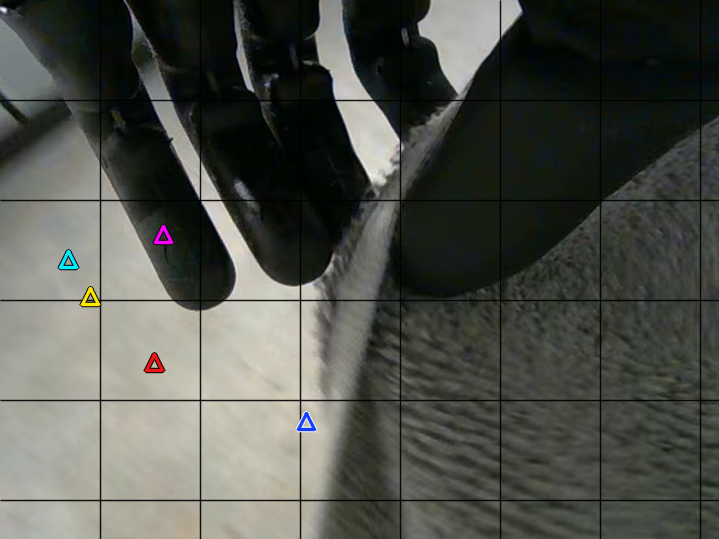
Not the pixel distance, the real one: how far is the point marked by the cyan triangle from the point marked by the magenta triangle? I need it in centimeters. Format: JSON {"value_cm": 92.2}
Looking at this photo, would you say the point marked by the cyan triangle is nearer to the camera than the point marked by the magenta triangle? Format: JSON {"value": false}
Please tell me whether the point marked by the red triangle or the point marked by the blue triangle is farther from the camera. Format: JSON {"value": "point marked by the red triangle"}
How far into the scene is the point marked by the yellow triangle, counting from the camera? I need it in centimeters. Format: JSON {"value_cm": 87.1}
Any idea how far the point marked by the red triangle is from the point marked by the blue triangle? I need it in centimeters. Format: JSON {"value_cm": 24.5}
